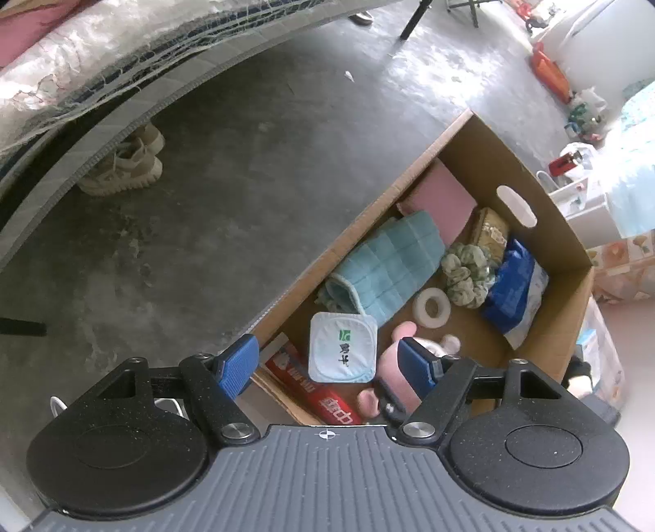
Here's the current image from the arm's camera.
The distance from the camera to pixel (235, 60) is 51.3 centimeters.
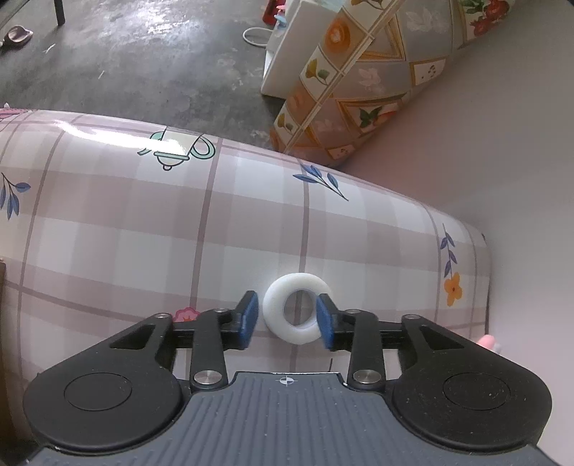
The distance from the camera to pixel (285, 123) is 58.6 centimeters.
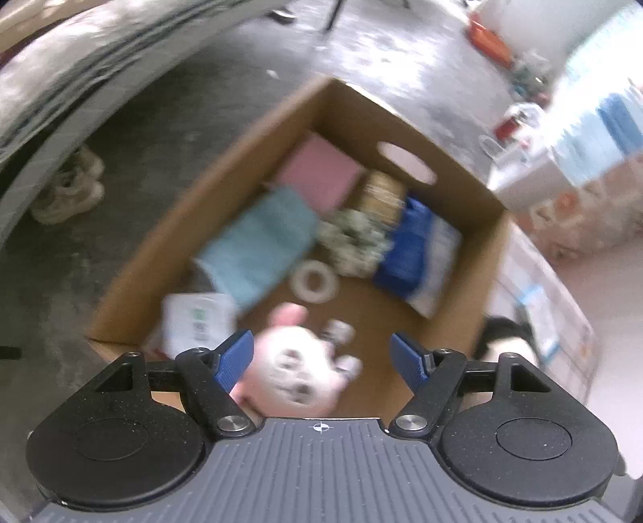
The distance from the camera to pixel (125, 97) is 47.7 centimeters.
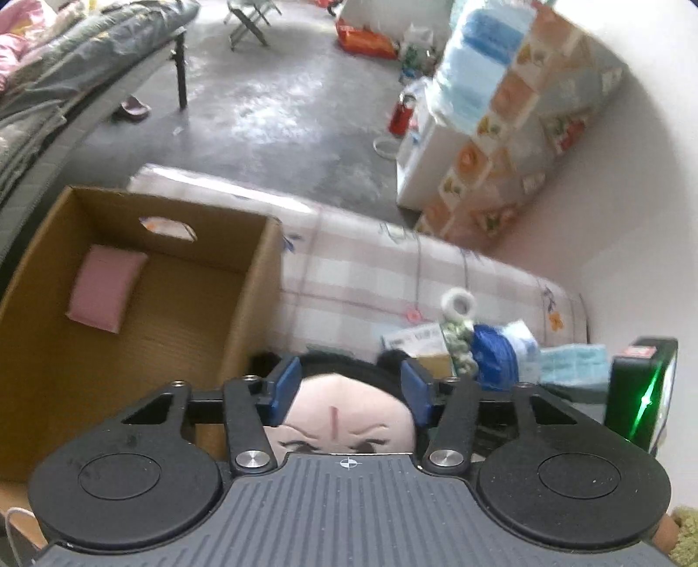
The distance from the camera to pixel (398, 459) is 6.0 centimeters.
